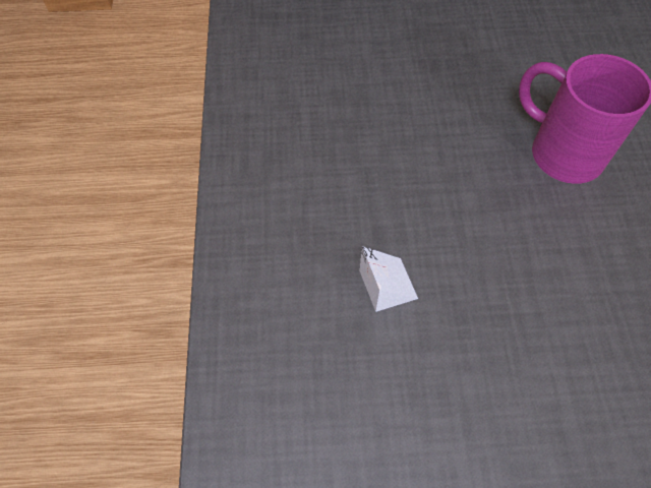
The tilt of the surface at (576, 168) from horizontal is 90 degrees.
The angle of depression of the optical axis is 61 degrees.
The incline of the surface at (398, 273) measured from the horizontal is 50 degrees.
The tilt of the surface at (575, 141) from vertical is 0 degrees.
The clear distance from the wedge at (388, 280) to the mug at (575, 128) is 0.170 m.
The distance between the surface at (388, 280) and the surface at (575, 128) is 0.206 m.
